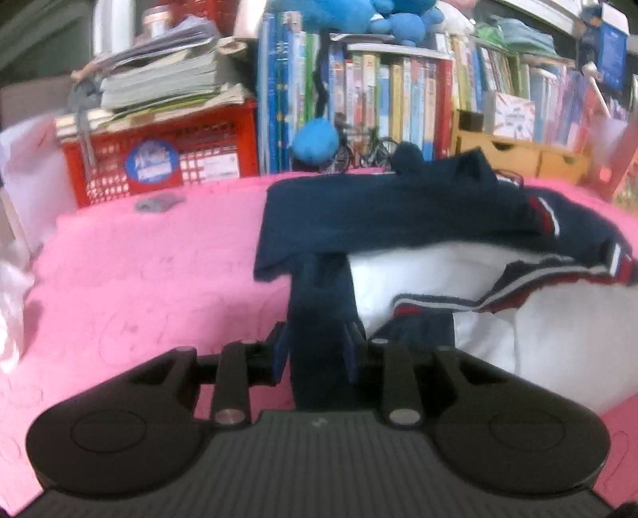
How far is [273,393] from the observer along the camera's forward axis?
0.496ft

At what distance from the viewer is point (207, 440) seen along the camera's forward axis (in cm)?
5.0

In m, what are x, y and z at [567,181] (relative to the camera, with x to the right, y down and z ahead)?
(0.609, -0.190, 0.523)

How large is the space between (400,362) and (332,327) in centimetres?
9.5

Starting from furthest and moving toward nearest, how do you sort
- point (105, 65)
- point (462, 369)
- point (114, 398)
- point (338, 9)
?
point (338, 9) → point (105, 65) → point (462, 369) → point (114, 398)

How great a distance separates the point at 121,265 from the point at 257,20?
1.277 feet

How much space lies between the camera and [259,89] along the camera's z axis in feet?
1.312

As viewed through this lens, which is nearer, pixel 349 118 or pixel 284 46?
pixel 284 46

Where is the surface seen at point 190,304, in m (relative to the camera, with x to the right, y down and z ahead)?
(-0.100, 0.035, 0.216)

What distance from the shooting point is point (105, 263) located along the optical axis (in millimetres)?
265

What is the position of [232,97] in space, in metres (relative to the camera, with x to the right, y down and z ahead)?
(-0.109, -0.204, 0.328)

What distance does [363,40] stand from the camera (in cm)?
40.3

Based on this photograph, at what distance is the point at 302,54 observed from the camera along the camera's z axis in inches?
15.45

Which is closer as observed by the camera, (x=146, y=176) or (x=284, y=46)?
(x=284, y=46)

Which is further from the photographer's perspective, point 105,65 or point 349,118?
point 349,118

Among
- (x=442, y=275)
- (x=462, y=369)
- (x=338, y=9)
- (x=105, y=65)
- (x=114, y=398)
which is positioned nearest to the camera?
(x=114, y=398)

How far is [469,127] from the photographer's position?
48.1cm

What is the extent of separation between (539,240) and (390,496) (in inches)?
12.97

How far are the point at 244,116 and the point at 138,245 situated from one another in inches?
9.68

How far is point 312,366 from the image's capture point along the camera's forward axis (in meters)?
0.156

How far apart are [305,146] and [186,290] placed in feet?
0.969

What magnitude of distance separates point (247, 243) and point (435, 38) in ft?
1.748

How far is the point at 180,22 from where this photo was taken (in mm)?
309
